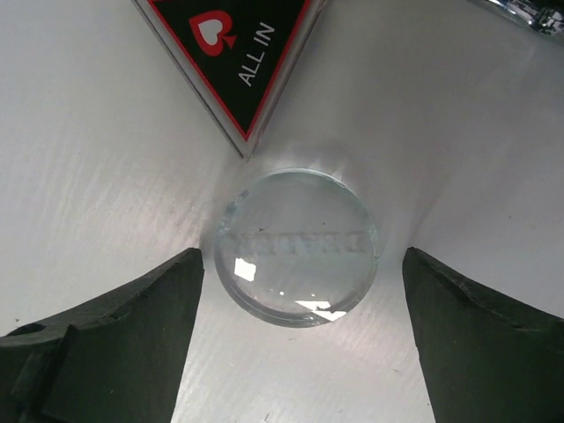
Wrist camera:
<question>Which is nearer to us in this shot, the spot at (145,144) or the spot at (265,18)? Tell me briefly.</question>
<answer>The spot at (265,18).</answer>
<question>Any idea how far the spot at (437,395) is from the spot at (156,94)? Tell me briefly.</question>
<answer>Roughly 138 mm in a straight line.</answer>
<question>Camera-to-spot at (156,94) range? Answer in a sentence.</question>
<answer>It's 141 mm away.</answer>
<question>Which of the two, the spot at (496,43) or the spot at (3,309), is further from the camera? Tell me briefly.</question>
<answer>Probably the spot at (3,309).</answer>
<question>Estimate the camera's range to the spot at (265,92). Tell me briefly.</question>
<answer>About 131 mm from the camera.</answer>
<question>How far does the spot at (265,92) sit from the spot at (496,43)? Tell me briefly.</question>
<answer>Just about 81 mm.</answer>
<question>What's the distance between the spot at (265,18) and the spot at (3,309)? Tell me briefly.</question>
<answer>Just about 165 mm.</answer>
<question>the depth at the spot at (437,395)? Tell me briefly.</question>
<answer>Roughly 109 mm from the viewpoint.</answer>
